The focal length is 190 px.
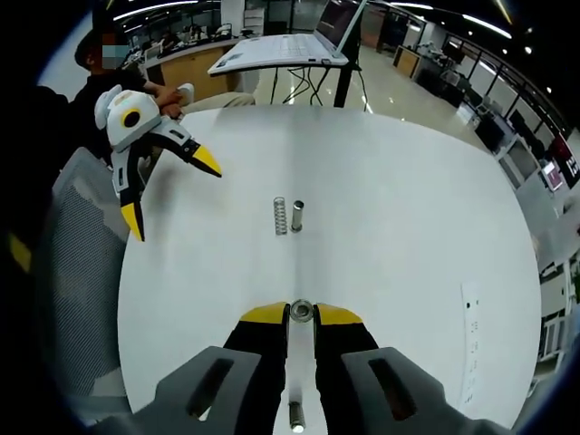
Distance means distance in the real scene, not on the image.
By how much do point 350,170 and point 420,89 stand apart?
4701mm

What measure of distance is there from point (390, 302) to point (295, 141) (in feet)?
1.023

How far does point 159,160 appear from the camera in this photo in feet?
1.004

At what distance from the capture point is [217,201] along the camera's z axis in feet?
0.884

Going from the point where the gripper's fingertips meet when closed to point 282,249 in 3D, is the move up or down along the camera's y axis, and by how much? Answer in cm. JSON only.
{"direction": "up", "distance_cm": 2.5}

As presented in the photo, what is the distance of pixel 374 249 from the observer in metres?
0.251

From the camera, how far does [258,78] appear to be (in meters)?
1.958

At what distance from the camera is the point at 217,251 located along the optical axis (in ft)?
0.770

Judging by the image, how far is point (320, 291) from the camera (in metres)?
0.222

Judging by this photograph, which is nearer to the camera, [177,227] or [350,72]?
[177,227]

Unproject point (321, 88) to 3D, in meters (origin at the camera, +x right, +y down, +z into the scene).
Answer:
(0.309, -1.764, 2.096)

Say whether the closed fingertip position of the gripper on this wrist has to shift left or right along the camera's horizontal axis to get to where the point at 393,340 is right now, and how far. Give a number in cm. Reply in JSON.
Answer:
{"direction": "right", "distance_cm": 12.2}

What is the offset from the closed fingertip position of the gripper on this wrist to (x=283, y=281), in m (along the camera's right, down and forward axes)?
(-0.022, 0.012, 0.099)

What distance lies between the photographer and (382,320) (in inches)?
8.11

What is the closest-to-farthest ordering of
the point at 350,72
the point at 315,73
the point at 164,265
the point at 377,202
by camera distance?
1. the point at 164,265
2. the point at 377,202
3. the point at 350,72
4. the point at 315,73

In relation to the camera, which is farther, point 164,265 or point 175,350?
point 164,265

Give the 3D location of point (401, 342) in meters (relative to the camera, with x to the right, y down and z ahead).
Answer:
(0.138, 0.162, 0.191)

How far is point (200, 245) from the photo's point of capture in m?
0.237

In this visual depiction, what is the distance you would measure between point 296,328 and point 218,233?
0.523ft

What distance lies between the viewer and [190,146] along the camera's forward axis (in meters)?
0.203

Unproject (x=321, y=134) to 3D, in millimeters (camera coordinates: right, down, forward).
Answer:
(47, -174, 356)

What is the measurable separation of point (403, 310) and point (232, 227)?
0.263m

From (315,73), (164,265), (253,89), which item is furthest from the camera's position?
(315,73)

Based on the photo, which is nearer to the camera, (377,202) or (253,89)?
(377,202)

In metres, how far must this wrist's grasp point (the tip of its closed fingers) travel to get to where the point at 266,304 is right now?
0.101

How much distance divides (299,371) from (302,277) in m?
0.119

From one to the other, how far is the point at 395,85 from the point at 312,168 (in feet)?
12.659
